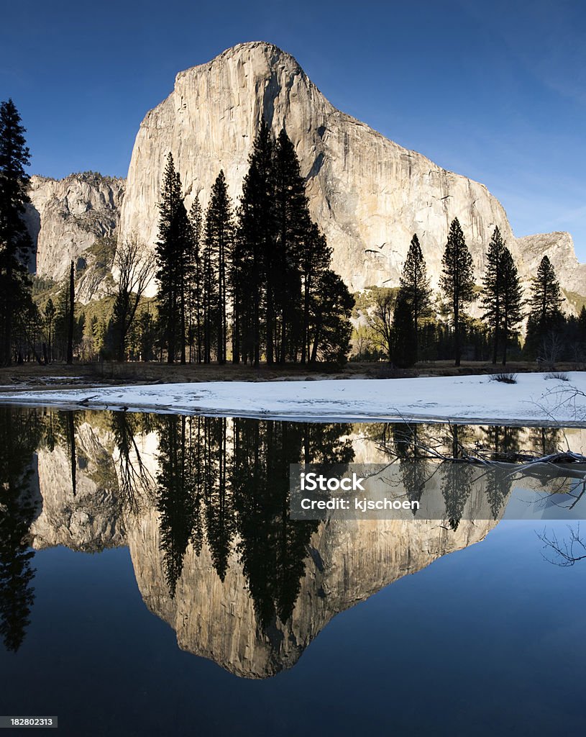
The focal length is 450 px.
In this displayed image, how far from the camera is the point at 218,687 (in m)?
2.10

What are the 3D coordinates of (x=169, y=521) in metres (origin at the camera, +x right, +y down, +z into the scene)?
(-1.17, 1.45, 4.29)

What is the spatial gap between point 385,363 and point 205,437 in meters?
36.8

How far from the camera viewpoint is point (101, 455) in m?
7.39

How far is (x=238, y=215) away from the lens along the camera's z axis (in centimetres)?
3372

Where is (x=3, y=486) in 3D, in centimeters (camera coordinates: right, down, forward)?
(-350, 142, 547)

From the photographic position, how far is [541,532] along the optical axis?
4.23m

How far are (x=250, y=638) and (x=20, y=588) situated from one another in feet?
5.55

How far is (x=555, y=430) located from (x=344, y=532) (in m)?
8.65

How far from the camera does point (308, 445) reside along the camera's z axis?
8320 mm

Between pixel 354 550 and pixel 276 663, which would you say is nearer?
pixel 276 663

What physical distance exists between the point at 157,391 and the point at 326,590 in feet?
56.0

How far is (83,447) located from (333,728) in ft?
24.5

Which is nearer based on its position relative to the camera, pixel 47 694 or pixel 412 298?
pixel 47 694

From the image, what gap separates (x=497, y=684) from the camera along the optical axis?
2086 mm

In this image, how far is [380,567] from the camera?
11.3 feet

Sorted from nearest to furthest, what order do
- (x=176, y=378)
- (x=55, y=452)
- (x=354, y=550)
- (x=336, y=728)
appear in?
1. (x=336, y=728)
2. (x=354, y=550)
3. (x=55, y=452)
4. (x=176, y=378)

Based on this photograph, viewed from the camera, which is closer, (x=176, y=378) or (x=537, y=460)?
(x=537, y=460)

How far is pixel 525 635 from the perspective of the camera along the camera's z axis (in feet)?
8.29

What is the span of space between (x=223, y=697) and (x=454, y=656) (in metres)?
1.16

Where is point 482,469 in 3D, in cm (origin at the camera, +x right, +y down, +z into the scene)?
(272, 145, 650)

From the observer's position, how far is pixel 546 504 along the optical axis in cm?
502

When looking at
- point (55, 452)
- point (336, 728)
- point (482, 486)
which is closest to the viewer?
point (336, 728)
